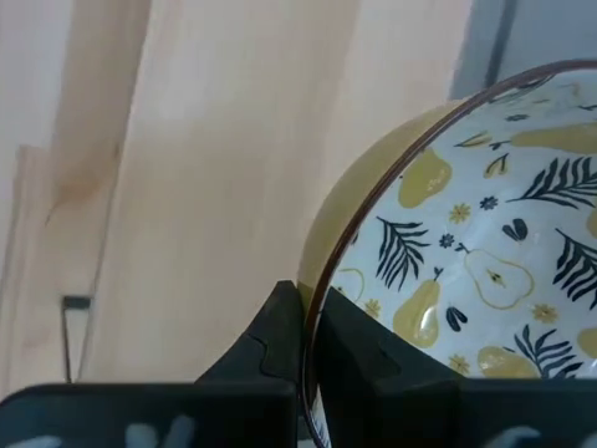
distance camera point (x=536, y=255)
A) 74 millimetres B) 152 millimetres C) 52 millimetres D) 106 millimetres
B)
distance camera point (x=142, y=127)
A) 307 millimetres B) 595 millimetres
A)
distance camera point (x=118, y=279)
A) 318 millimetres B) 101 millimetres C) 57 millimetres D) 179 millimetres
A)
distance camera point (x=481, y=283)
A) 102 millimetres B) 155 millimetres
B)
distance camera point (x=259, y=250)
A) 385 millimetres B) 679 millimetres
A)
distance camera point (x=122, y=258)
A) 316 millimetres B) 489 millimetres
A)
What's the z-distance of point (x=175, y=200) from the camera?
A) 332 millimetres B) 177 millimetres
A)
